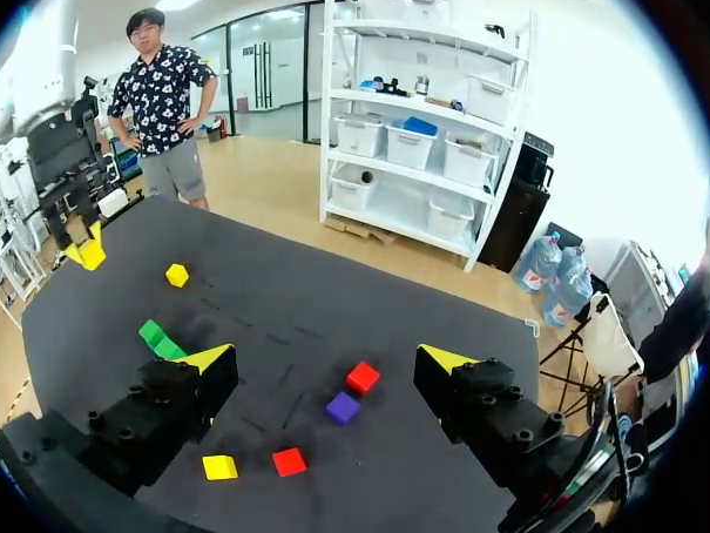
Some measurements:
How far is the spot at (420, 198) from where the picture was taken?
The spot at (420, 198) sits about 183.5 cm away.
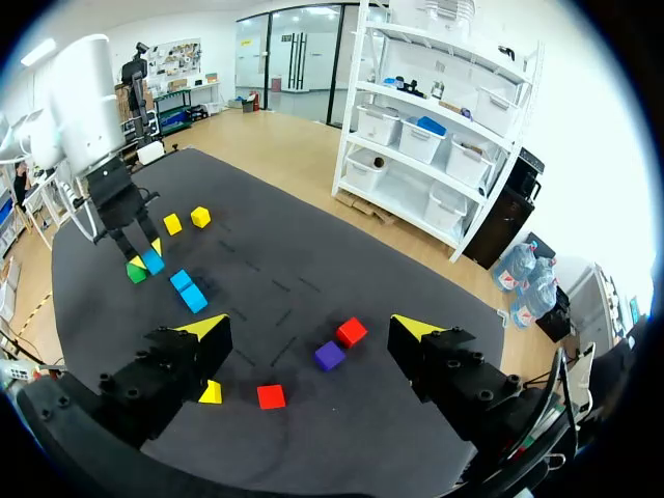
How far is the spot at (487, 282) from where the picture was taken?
The spot at (487, 282) sits about 128.4 cm away.
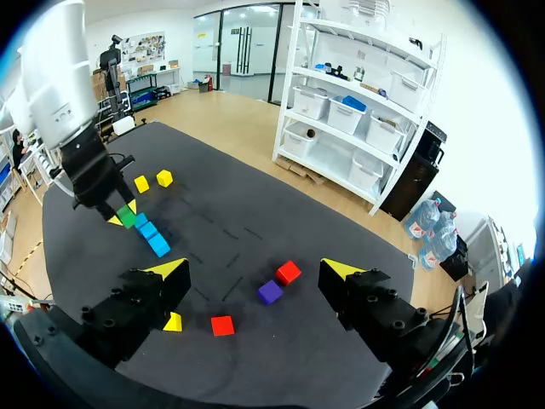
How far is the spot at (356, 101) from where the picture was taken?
The spot at (356, 101) sits about 119.2 cm away.
